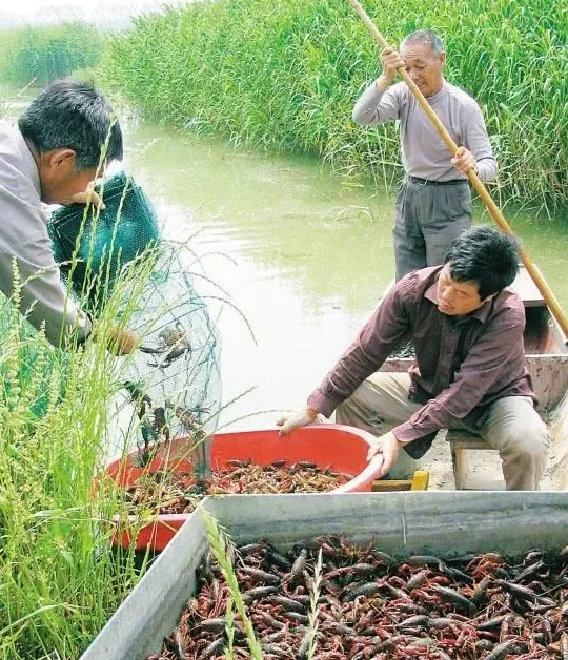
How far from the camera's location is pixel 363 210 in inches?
401

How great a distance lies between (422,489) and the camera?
380 cm

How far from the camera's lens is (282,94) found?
474 inches

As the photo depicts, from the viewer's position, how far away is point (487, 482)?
439 cm

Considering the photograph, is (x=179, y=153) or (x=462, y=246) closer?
(x=462, y=246)

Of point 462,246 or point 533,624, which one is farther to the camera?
point 462,246

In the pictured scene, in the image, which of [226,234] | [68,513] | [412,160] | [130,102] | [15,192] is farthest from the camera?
[130,102]

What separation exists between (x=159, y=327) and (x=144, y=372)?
1.16ft

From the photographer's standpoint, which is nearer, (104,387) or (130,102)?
(104,387)

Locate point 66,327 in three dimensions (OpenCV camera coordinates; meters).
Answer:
(-0.63, -0.01, 2.81)

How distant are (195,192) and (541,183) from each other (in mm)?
4982

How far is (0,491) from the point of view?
2.17 m

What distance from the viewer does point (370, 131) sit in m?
9.99

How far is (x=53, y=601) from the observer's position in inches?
90.2

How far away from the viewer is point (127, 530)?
2.59 metres

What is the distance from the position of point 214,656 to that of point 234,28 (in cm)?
1222

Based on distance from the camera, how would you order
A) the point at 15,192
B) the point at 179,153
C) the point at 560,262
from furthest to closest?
the point at 179,153, the point at 560,262, the point at 15,192

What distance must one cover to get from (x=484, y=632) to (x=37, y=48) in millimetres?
20226

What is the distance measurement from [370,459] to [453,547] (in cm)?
72

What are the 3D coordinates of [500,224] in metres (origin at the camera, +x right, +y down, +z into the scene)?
(1.10, -0.54, 4.88)

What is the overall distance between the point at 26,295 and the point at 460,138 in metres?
3.25

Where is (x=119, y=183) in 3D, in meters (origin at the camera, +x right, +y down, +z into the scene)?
(-0.59, -0.53, 3.45)

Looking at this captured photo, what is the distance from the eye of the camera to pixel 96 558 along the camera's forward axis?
8.21 feet
